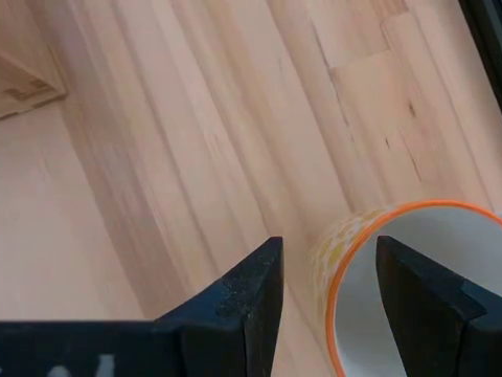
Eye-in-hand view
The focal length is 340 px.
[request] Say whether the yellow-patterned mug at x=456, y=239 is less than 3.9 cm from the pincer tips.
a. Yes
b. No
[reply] b
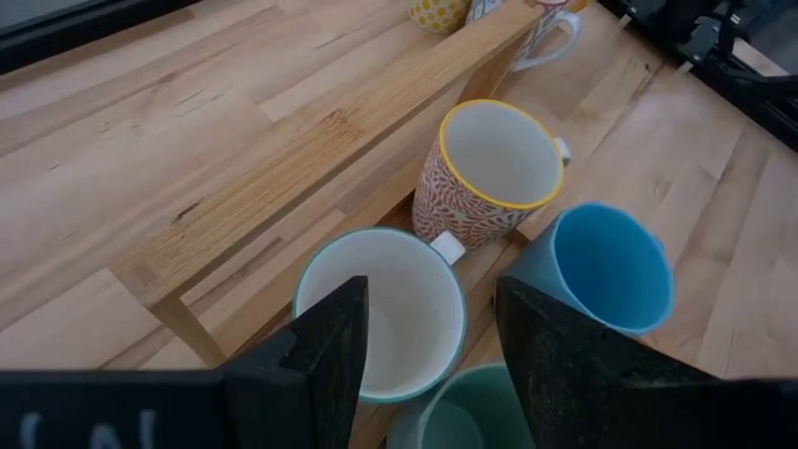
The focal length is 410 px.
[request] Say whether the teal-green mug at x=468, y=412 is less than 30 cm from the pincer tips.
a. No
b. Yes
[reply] b
